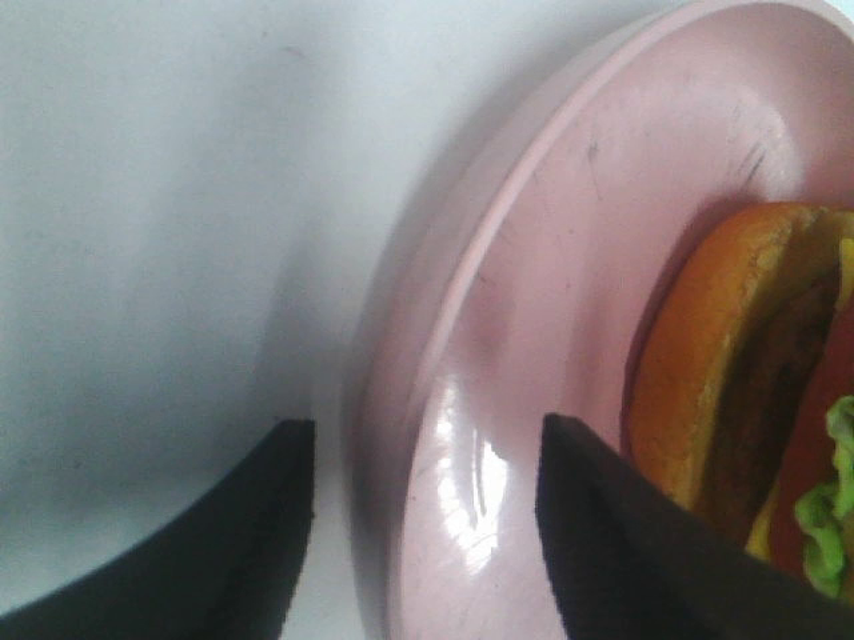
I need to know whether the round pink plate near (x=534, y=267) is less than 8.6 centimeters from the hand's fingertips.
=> Yep
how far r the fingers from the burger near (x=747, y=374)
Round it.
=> 3 inches
